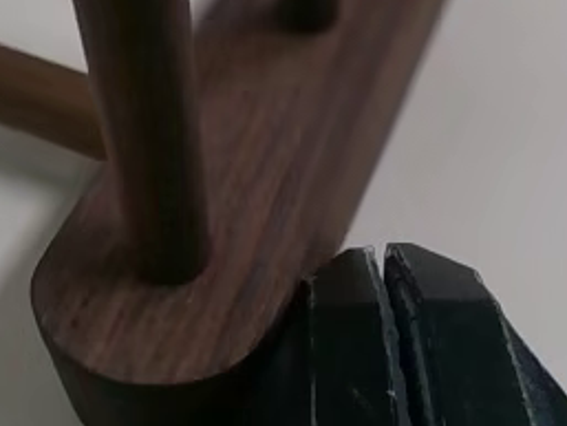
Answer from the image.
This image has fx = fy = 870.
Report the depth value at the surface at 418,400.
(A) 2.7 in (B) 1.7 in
(A)
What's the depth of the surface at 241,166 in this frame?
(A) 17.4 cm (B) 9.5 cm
(B)
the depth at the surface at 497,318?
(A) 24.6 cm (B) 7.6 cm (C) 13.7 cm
(B)
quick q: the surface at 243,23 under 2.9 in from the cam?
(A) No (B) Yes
(A)
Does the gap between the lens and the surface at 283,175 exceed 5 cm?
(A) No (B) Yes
(B)
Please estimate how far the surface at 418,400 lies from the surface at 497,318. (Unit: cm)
1.3 cm
